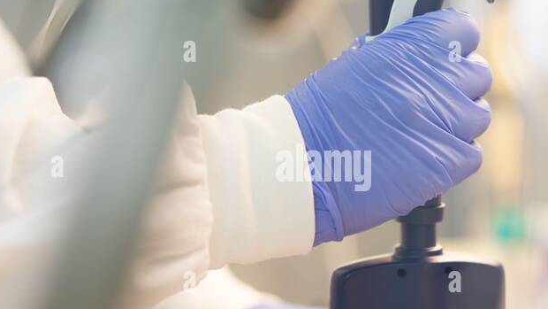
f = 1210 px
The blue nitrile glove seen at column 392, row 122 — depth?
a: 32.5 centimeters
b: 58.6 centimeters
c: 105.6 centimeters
b
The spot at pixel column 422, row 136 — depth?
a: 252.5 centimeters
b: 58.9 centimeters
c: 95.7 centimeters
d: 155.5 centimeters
b
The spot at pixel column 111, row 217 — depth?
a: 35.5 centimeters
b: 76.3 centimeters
a
